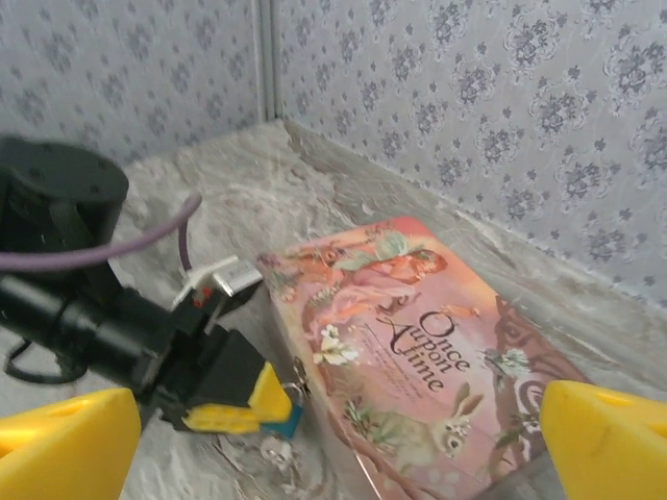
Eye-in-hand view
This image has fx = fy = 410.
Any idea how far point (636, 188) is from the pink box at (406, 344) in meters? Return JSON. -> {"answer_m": 0.318}
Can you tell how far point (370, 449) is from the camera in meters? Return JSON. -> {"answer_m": 0.243}
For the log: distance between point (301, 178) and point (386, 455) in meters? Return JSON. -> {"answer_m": 0.460}
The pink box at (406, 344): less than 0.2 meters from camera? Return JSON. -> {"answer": false}
